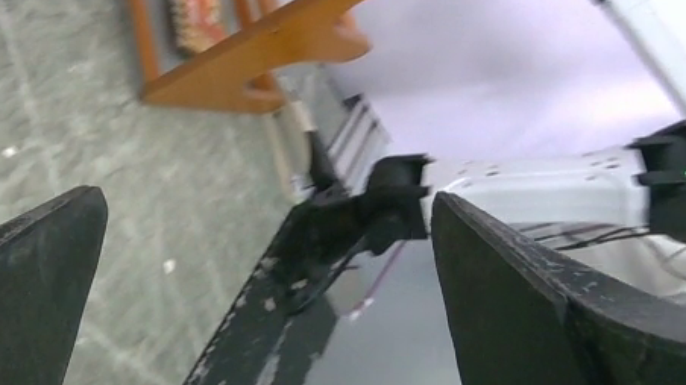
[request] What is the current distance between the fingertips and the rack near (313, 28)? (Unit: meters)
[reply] Roughly 0.334 metres
